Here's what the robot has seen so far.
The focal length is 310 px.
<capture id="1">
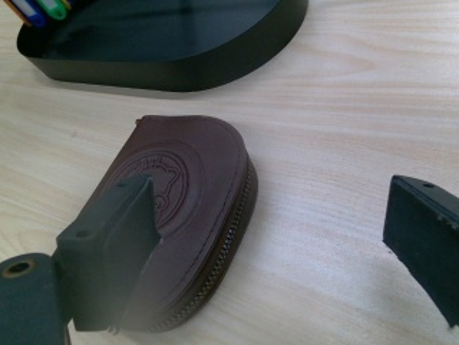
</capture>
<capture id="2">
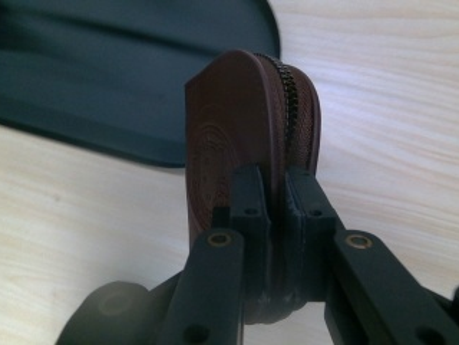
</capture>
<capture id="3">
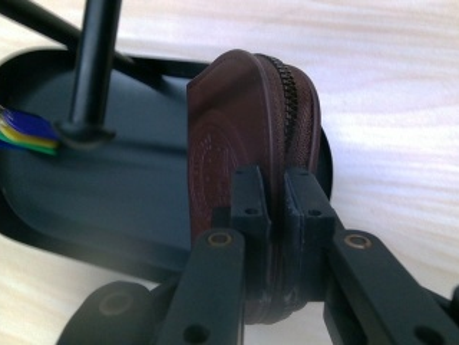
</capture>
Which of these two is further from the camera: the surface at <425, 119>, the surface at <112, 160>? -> the surface at <112, 160>
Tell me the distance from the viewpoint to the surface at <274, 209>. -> roughly 94 millimetres
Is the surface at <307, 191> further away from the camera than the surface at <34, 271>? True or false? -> false
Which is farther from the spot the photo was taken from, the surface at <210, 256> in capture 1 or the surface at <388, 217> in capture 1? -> the surface at <210, 256> in capture 1
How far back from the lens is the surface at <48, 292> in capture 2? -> roughly 270 millimetres
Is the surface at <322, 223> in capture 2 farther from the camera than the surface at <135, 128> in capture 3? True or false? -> false
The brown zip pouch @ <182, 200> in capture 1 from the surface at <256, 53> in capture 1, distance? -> roughly 114 millimetres
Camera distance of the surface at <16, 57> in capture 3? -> roughly 250 millimetres
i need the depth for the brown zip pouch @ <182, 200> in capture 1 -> roughly 149 millimetres
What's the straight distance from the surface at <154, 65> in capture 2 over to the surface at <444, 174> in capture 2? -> roughly 239 millimetres
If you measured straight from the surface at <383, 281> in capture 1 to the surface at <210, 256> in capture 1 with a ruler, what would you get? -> roughly 73 millimetres
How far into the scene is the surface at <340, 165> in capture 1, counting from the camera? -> roughly 158 millimetres
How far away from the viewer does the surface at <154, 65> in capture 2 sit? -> roughly 242 millimetres
